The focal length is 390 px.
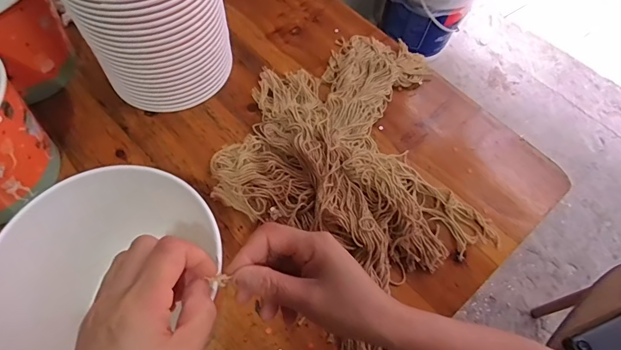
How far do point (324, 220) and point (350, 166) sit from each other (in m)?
0.069

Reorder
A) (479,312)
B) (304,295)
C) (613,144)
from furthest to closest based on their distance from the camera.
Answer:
(613,144) → (479,312) → (304,295)

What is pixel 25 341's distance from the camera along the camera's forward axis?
0.270 m

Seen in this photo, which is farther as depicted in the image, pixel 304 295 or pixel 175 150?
pixel 175 150

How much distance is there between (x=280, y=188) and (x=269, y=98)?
144 millimetres

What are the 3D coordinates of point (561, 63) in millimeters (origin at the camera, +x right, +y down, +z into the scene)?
(964, -426, 1497)

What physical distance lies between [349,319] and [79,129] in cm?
41.5

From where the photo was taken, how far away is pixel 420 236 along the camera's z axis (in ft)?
1.354

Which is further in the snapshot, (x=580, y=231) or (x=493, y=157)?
(x=580, y=231)

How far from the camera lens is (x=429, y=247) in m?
0.411

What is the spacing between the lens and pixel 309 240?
0.915ft

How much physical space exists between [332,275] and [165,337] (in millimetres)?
115

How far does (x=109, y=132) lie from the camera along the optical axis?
0.487 metres

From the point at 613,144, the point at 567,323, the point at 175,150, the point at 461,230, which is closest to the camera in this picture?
the point at 461,230

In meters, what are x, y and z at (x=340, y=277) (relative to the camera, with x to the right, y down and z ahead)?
(0.021, 0.072, 0.275)

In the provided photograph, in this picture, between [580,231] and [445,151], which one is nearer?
[445,151]

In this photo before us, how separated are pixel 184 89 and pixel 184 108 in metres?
0.033

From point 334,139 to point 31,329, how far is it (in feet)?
1.080

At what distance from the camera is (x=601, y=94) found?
1.425 m

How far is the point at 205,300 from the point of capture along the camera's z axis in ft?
0.814

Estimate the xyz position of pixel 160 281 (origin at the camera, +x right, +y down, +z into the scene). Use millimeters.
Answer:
(-85, 60, 220)

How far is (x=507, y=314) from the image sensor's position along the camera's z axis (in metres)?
1.061

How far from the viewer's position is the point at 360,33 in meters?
0.580
